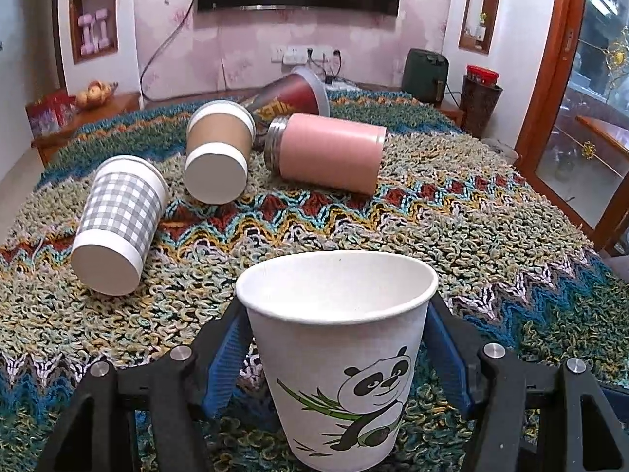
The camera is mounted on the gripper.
If the knitted zigzag cloth seen at 516,269 slid sideways at a constant speed, which way, left or right, would get it out of the photo sooner?
A. left B. right
Answer:
B
To touch the pink tumbler, would the camera have to travel farther than the white paper cup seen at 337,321 is from it?
A. no B. yes
Answer:
B
Scanning upward from the bottom edge of the image, which of the white paper cup or the pink tumbler do you hit first?
A. the white paper cup B. the pink tumbler
Answer:
A
When a scanner sweeps this picture from top to bottom, does it reach the pink tumbler later than the white paper cup?
A. yes B. no
Answer:
B
If depth keying removed only the more distant of the pink tumbler and the white paper cup, would the white paper cup stay in the picture?
A. no B. yes
Answer:
B
Would shoving the knitted zigzag cloth seen at 516,269 rightward bring it closer to the middle of the picture?
A. no B. yes
Answer:
A
